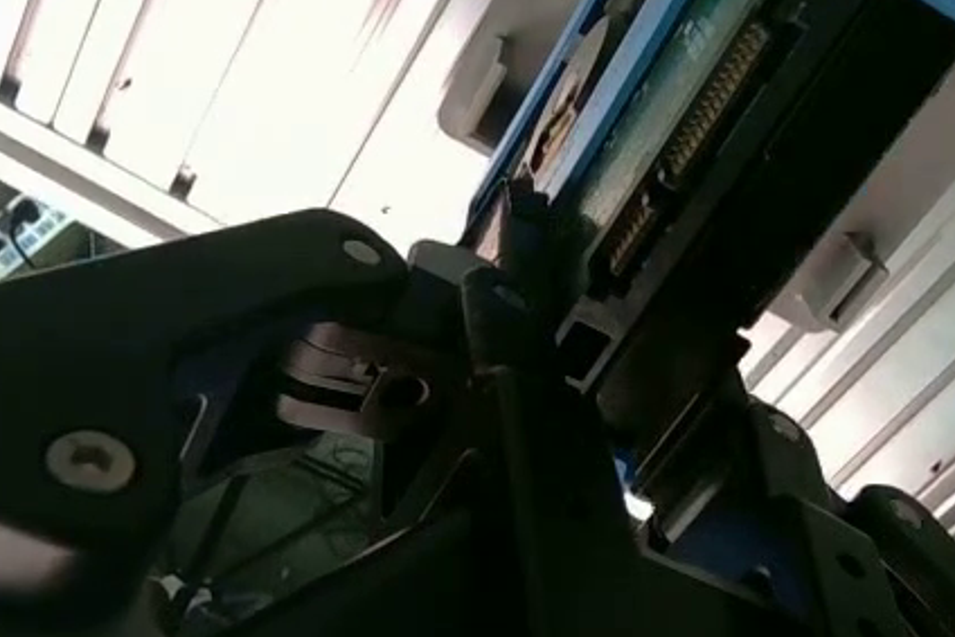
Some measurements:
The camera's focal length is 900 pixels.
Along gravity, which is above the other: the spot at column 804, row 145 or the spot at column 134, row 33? The spot at column 804, row 145
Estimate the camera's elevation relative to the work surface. 0.380 metres
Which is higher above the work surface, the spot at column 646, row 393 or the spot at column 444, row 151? The spot at column 646, row 393
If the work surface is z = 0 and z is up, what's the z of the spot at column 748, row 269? 0.273 metres
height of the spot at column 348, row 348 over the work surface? 0.291 metres
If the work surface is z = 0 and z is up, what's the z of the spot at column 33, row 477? 0.329 metres
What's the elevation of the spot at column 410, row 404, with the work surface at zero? 0.287 metres
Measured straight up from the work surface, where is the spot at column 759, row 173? 0.273 metres
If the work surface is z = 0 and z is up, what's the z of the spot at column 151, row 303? 0.304 metres
